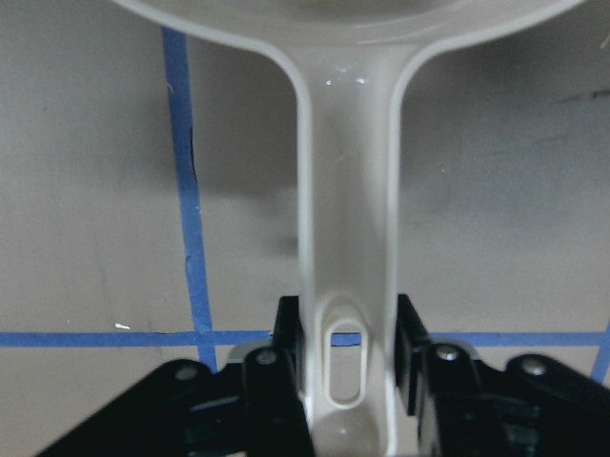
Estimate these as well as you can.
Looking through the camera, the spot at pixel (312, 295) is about 16 centimeters away.
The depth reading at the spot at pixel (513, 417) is 10 centimeters.
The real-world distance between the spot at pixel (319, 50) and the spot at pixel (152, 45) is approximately 8 centimeters.
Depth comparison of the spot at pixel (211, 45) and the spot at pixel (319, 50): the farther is the spot at pixel (211, 45).
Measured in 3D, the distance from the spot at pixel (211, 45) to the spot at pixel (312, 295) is 12 centimeters.
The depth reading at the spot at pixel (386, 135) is 16 centimeters.
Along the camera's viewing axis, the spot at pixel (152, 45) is 19 centimeters out.
